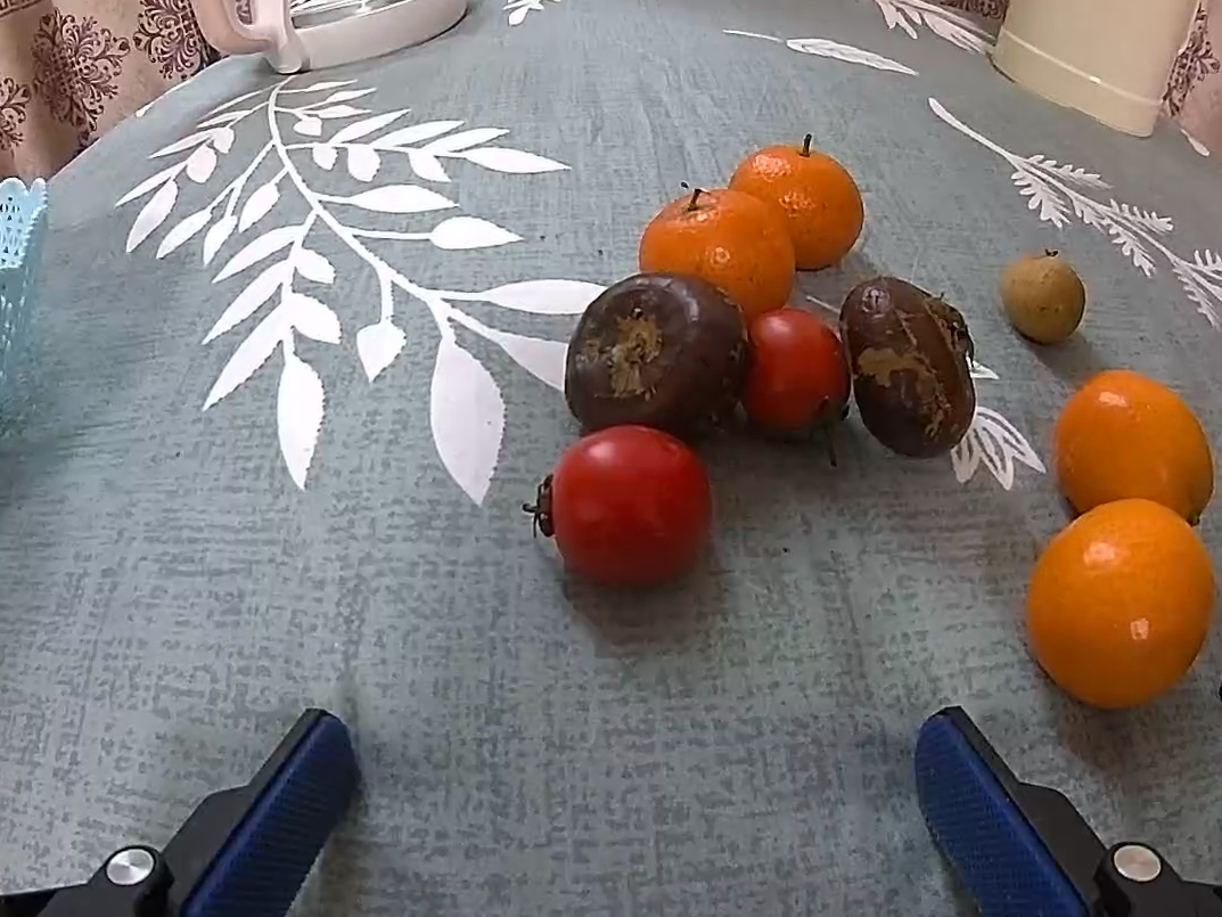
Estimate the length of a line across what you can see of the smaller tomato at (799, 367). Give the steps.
Real size ≈ 2.8 cm
Opposite edges: (792, 439), (805, 309)
Apparent size = sqrt((805 - 792)^2 + (439 - 309)^2) = 131 px
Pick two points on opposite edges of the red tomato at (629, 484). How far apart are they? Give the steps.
Real size ≈ 2.9 cm
Opposite edges: (607, 586), (642, 426)
Apparent size = sqrt((642 - 607)^2 + (586 - 426)^2) = 164 px
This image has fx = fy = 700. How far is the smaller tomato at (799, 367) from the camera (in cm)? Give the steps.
Depth = focal length * real size / apparent size = 700 * 2.8 / 131 = 15.0 cm
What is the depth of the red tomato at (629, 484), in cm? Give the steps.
Depth = focal length * real size / apparent size = 700 * 2.9 / 164 = 12.4 cm
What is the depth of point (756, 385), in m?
0.143
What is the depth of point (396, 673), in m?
0.119
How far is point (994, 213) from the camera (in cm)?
22.0
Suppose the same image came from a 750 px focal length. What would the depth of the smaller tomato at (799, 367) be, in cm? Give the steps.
Depth = focal length * real size / apparent size = 750 * 2.8 / 131 = 16.0 cm
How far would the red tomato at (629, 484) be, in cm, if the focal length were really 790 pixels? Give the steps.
Depth = focal length * real size / apparent size = 790 * 2.9 / 164 = 14.0 cm
